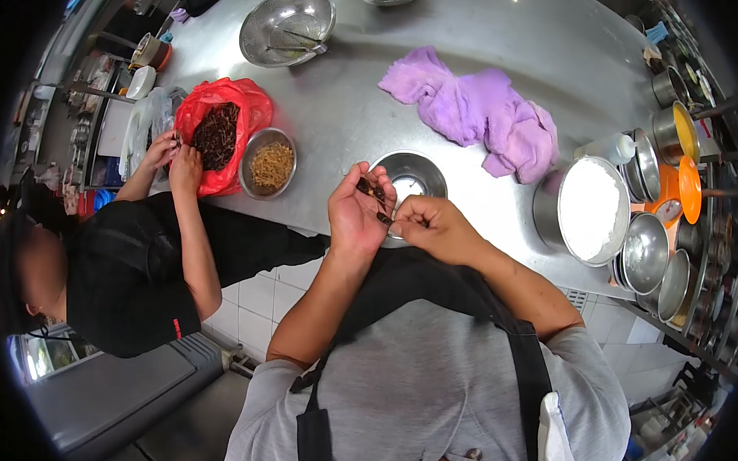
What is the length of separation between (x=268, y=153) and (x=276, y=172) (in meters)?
0.051

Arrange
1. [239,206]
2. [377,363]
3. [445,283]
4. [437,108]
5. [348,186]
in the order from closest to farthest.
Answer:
[377,363] → [445,283] → [348,186] → [437,108] → [239,206]

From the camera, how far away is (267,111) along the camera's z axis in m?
0.517

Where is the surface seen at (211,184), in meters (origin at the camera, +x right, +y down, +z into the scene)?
(-0.365, -0.106, 0.493)

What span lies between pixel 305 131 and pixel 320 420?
0.532m

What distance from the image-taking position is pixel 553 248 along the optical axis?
1.419 ft

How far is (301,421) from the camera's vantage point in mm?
165

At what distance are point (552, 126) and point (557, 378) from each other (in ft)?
1.515

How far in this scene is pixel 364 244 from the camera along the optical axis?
1.112ft

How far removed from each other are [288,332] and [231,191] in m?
0.394

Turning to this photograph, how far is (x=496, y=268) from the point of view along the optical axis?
0.285 meters

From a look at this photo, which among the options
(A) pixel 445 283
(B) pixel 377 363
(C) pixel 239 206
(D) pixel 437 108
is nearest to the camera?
(B) pixel 377 363

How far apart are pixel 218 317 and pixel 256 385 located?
1.788 metres

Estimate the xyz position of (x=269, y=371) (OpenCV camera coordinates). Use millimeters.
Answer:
(-140, 196, 293)

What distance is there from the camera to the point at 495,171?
17.64 inches

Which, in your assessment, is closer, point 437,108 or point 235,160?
point 437,108

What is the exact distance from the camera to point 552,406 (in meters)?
0.123

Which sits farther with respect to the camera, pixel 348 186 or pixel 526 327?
pixel 348 186

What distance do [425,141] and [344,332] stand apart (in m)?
0.387

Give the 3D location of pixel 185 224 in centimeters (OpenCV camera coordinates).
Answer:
(-39.0, -1.3, 43.2)

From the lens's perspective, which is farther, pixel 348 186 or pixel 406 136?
pixel 406 136

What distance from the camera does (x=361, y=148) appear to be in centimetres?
50.0

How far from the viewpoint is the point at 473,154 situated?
46.2 cm
